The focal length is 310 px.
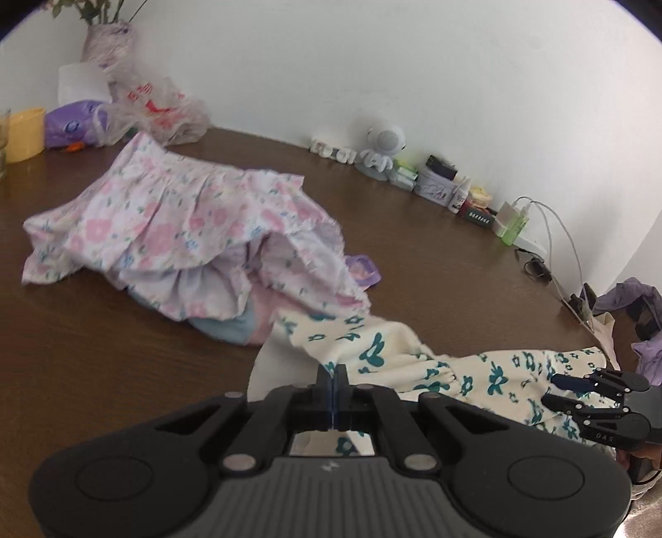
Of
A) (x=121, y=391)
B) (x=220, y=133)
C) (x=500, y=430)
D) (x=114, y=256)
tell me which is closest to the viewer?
(x=500, y=430)

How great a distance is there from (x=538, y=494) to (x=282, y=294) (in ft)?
0.73

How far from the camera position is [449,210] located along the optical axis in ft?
2.23

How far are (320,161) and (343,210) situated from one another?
0.725 ft

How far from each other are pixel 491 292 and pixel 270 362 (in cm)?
38.0

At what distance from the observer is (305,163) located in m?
0.56

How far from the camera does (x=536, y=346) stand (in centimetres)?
37.8

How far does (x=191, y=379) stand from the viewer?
0.18 metres

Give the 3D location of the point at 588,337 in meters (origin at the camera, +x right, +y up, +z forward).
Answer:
(0.582, -0.085, 0.510)

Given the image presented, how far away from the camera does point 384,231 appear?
0.45 meters

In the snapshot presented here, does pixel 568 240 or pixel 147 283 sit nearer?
pixel 147 283

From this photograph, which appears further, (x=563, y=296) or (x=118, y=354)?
(x=563, y=296)

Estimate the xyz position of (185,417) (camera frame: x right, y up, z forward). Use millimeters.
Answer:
(-41, -33, 76)

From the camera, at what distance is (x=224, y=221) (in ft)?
0.69

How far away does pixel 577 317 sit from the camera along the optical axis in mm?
551

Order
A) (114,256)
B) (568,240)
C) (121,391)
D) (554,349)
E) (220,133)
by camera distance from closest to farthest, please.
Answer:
(121,391) → (114,256) → (554,349) → (220,133) → (568,240)

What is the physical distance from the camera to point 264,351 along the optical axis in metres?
0.22

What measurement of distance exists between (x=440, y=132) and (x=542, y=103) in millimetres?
334

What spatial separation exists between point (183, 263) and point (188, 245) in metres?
0.01

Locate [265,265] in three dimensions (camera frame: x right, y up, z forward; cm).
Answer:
(-5.3, 2.8, 24.5)

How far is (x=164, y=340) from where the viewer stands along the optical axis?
0.20 metres

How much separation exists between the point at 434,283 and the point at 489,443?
34.6cm
